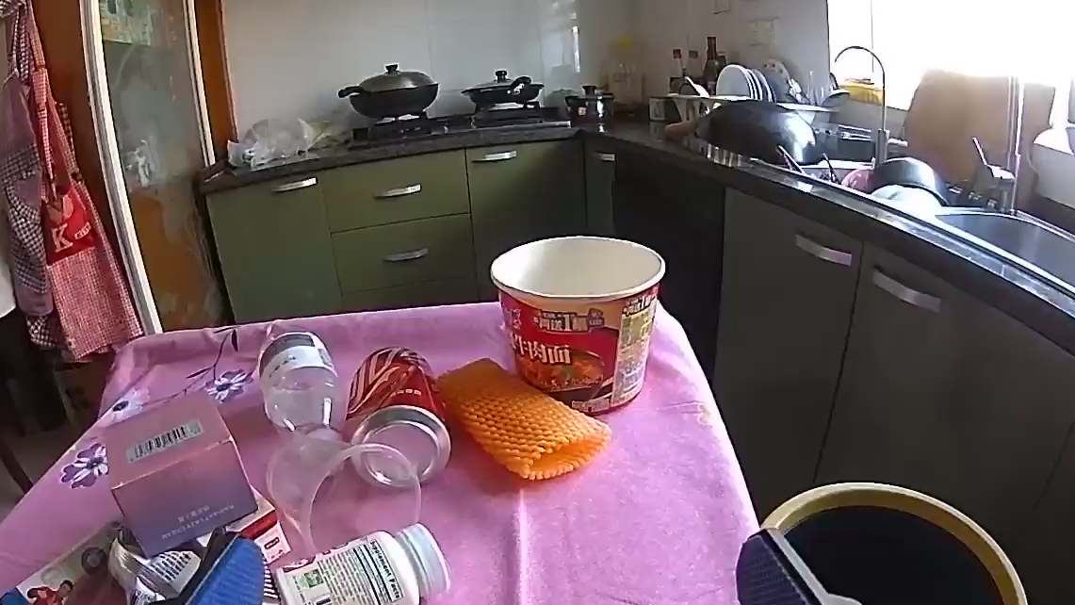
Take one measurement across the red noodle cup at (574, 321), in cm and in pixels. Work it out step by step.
Actual span ≈ 11.0 cm
Edge pixels: (501, 309), (651, 334)
Span in the image = √((651 - 501)² + (334 - 309)²) = 152 px
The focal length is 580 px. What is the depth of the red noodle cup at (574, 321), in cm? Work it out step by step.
Distance = focal length × actual span / span in the image = 580 × 11.0 / 152 = 42.0 cm
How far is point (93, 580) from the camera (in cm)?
30.7
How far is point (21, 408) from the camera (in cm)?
184.8
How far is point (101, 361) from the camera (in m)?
1.32
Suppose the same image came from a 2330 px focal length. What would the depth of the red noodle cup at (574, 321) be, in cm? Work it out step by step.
Distance = focal length × actual span / span in the image = 2330 × 11.0 / 152 = 168.6 cm
